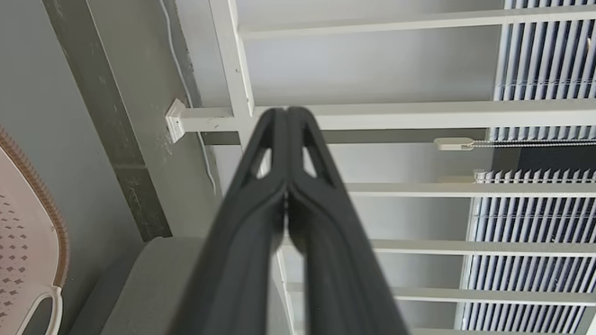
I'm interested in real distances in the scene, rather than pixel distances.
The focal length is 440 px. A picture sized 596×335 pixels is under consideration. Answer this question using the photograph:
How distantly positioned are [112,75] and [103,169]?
19.5 cm

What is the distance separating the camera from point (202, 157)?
114.5cm

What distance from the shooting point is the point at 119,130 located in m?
0.782

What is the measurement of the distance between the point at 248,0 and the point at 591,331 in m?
1.193

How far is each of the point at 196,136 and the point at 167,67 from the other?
230mm

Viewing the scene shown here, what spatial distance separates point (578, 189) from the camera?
3.392 ft

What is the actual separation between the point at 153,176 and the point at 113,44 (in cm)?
27.7

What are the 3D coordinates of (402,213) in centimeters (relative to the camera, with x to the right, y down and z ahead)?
(28.2, 12.1, 124.9)

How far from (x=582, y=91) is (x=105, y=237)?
95.2cm

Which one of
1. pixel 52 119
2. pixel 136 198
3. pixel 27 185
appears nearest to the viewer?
pixel 27 185

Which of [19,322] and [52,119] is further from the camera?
[52,119]

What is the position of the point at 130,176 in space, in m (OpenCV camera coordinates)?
(-0.326, 0.017, 0.856)

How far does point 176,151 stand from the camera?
0.972m

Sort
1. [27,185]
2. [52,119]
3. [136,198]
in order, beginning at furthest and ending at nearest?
[136,198], [52,119], [27,185]

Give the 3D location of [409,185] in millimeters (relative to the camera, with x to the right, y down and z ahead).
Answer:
(248, 38, 1026)

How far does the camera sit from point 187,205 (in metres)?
1.041

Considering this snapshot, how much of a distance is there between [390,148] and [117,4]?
75.9cm

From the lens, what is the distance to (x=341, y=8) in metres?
0.987

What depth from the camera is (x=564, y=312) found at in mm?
1265

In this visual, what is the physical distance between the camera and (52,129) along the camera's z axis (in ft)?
2.188

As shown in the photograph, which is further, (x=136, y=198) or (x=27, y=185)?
(x=136, y=198)

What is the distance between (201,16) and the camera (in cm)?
99.9

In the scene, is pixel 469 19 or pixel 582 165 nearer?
pixel 469 19
